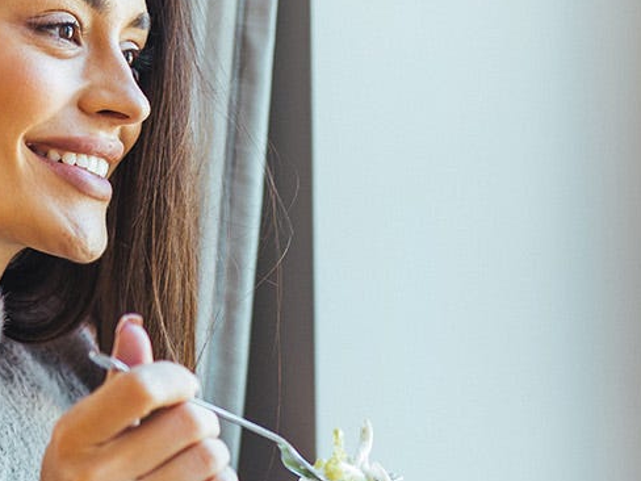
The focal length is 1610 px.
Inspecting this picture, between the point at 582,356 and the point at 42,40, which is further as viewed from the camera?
the point at 582,356

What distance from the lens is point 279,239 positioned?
4.86ft

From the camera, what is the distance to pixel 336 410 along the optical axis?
4.72 ft

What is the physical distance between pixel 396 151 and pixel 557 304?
22cm

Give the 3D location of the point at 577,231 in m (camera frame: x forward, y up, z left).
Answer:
(1.52, 0.01, -0.25)

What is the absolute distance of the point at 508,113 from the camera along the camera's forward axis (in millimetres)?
1499

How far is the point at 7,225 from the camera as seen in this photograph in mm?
1029

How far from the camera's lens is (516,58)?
150 cm

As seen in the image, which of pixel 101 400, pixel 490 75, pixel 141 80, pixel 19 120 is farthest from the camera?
pixel 490 75

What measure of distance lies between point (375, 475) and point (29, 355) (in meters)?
0.44

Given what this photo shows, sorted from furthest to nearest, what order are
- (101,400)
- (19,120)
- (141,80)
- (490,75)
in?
(490,75) > (141,80) > (19,120) > (101,400)

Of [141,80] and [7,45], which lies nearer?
[7,45]

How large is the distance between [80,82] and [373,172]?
46 cm

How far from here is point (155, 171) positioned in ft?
4.16

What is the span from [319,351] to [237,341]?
78mm

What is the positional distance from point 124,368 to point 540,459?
0.80 meters

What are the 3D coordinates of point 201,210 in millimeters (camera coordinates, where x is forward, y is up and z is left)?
(1433, 26, 103)

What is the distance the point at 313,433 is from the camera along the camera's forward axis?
1467 millimetres

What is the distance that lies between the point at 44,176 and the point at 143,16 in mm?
160

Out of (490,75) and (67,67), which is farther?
(490,75)

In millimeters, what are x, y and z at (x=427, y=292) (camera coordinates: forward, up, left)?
(1472, -48, -99)

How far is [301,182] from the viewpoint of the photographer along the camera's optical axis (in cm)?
148

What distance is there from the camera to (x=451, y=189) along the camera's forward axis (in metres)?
1.48
